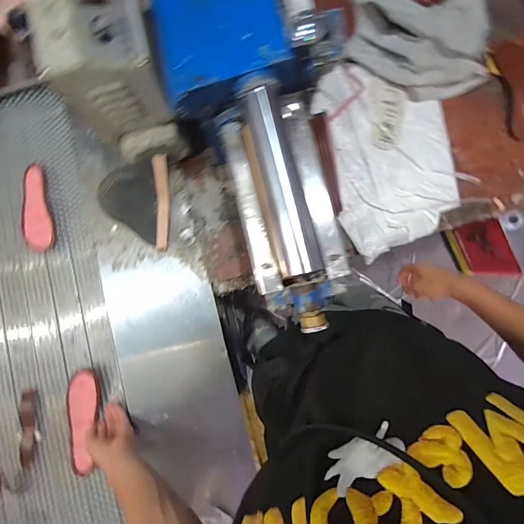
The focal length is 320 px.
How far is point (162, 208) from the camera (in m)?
0.721
